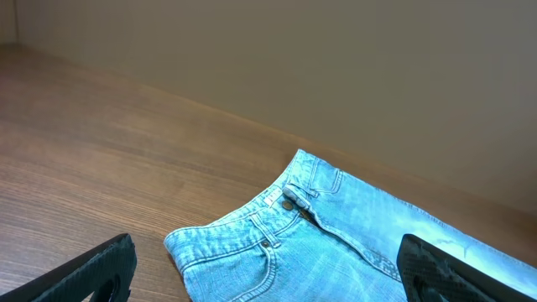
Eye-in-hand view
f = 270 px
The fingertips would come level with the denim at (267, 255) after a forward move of 0.149 metres.
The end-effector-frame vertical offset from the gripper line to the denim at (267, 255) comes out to 0.164 metres down.
